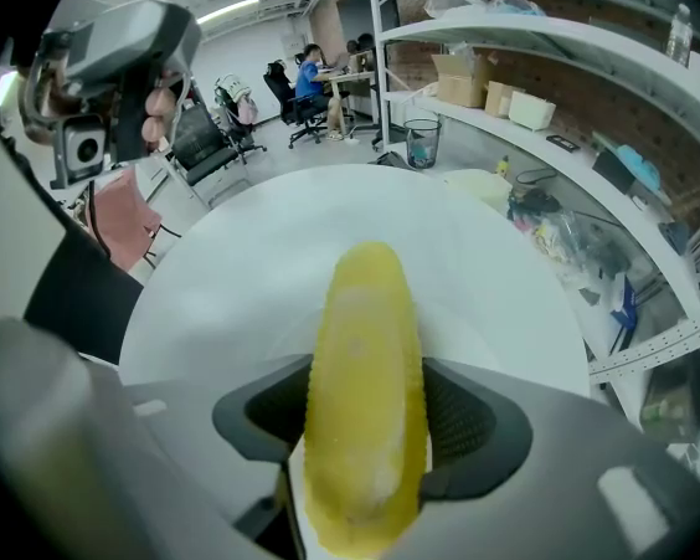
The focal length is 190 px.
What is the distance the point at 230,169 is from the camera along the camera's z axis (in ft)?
6.632

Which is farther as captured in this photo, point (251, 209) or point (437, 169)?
point (437, 169)

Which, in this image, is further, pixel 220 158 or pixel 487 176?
pixel 220 158

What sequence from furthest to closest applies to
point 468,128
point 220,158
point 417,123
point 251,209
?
point 220,158 > point 468,128 > point 417,123 > point 251,209

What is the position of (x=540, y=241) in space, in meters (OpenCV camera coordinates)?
(0.814, -0.152, 0.557)

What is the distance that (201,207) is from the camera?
163.6 centimetres

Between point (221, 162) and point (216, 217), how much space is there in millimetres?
1380

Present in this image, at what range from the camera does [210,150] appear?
129.4 cm

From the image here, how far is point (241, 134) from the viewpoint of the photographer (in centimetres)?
183.4

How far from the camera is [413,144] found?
93.1cm

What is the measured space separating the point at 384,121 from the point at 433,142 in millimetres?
518

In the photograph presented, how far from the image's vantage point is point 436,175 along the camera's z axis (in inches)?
37.57

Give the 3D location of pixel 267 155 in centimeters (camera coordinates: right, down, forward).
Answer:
(-116.3, -165.9, 215.5)

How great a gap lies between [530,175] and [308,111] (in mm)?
2327

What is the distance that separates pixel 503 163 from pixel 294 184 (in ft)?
3.245

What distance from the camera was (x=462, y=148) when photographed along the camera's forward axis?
42.03 inches

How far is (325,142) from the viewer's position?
1.982m
